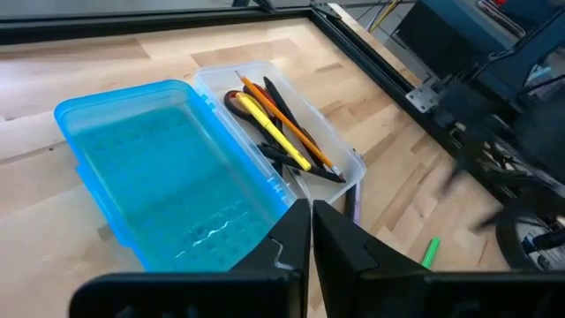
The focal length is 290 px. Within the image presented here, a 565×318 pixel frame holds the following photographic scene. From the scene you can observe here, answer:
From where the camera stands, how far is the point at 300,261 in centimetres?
6.2

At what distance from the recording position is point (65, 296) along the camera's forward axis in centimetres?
20.8

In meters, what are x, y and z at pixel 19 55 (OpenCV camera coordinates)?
(-0.279, -0.113, 0.299)

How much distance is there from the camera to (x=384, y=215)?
397 millimetres

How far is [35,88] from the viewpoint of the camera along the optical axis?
28.5 centimetres

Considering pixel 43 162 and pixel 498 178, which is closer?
pixel 43 162

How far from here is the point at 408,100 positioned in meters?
0.59

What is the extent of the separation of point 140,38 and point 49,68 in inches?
4.77

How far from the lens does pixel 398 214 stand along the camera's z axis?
0.41 metres

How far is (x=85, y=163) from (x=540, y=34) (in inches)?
23.78

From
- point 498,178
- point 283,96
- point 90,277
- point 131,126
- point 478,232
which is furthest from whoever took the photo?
point 498,178

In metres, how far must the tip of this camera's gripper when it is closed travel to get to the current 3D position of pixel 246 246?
0.19

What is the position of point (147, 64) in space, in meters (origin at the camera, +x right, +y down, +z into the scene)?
(-0.177, -0.127, 0.367)

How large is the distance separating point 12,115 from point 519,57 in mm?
639

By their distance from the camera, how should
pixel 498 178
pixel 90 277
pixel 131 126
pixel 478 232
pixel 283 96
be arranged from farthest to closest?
pixel 498 178
pixel 478 232
pixel 283 96
pixel 131 126
pixel 90 277

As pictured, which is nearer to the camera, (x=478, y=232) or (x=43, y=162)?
(x=43, y=162)

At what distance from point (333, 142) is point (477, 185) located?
363mm

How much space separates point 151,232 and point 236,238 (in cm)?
7.8

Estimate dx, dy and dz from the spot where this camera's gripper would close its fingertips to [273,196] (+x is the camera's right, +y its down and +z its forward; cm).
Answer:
(-2.2, 1.6, 18.9)

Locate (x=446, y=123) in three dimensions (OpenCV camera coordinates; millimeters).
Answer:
(326, -79, 575)

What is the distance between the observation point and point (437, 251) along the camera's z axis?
1.321ft

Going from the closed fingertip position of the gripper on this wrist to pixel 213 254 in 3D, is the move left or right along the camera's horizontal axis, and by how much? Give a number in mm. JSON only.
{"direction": "left", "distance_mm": 77}

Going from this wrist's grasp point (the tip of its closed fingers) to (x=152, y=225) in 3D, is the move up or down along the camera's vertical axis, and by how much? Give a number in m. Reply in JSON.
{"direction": "down", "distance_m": 0.038}

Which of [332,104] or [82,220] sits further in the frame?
[332,104]

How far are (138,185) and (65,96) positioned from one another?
0.13 m

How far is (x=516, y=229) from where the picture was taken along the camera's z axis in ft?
1.57

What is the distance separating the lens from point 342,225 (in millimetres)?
82
